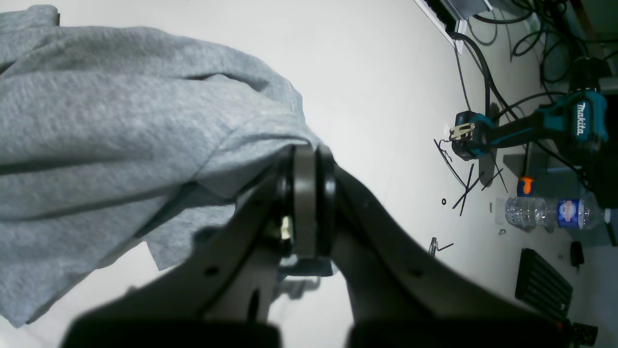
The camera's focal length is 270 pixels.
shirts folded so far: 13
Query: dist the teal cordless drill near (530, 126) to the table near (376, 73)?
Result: 0.247 metres.
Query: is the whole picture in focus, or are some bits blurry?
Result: the cloth and white surface look fairly sharp, but the gripper up close is blurry.
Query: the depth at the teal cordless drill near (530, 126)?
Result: 0.390 metres.
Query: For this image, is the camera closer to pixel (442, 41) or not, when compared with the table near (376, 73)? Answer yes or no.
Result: No.
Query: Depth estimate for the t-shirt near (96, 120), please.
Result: 0.130 metres.
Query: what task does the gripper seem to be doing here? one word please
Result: folding
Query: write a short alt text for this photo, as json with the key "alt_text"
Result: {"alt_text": "a black gripper over a grey cloth on a white surface, with a teal power tool and a plastic bottle off to the right"}
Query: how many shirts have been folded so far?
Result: 13 shirts have been folded so far.
